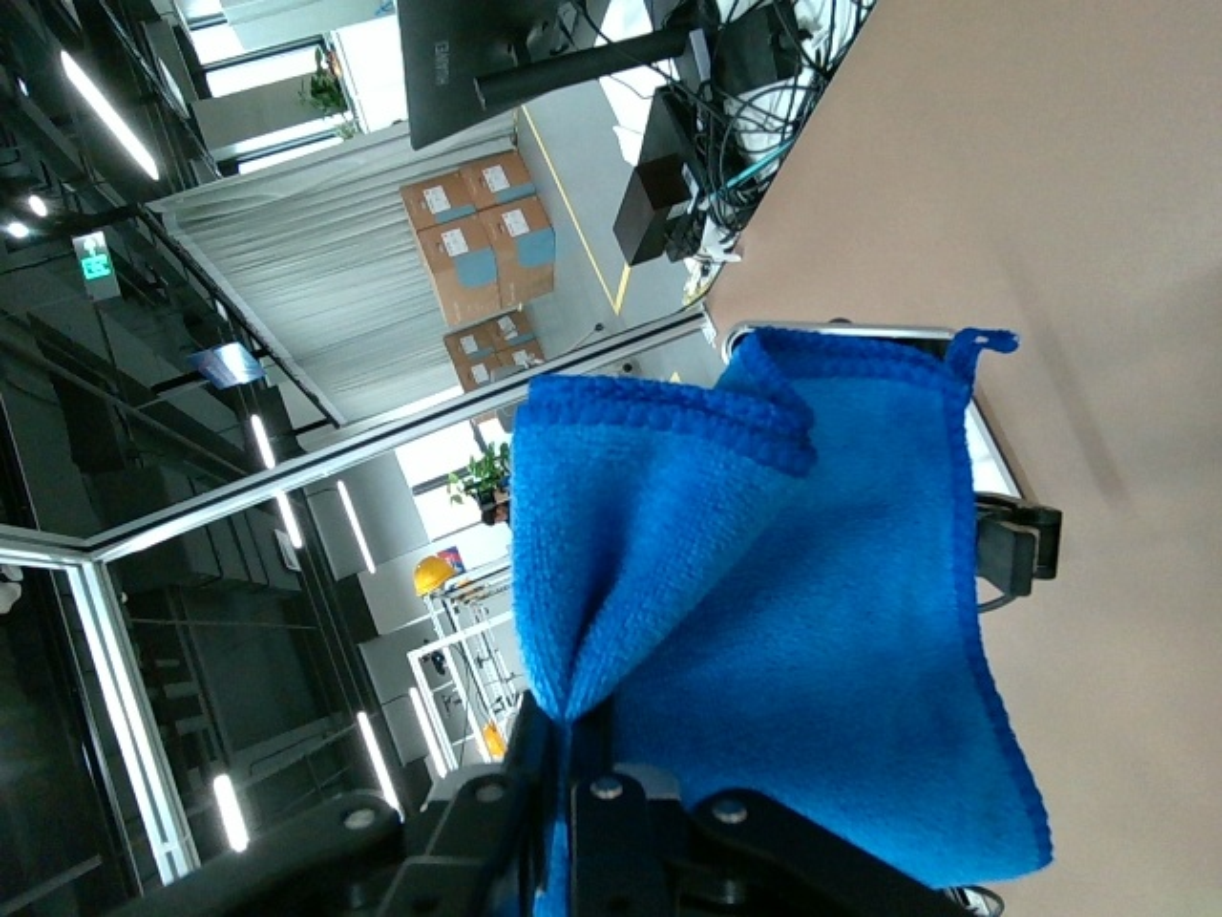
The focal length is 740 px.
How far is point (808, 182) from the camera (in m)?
0.921
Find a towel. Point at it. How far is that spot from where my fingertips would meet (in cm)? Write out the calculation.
Where the fingertips would meet: pixel (567, 730), depth: about 16.4 cm
Towel: pixel (783, 633), depth: about 16.0 cm
Ahead = object depth - fingertip depth = 16.0 - 16.4 = -0.4 cm
Right of the fingertips: about 4.7 cm
Down from the fingertips: about -2.3 cm
Straight-line distance = sqrt(ahead^2 + right^2 + down^2) = sqrt((-0.4)^2 + 4.7^2 + (-2.3)^2) = 5.2 cm
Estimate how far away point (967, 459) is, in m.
0.170
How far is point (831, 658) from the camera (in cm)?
16.0
